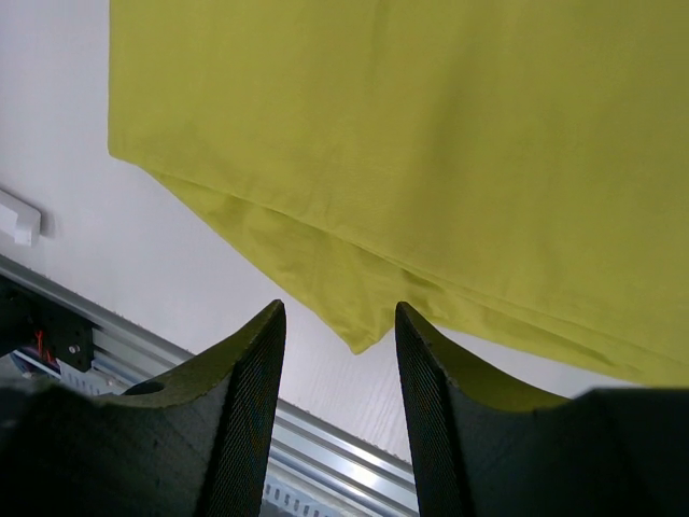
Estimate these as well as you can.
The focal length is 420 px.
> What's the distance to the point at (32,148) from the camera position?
The camera is 15.3in from the point at (32,148).
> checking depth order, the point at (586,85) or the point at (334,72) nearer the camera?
The point at (586,85), it seems.
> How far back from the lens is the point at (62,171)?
Roughly 15.2in from the viewpoint.
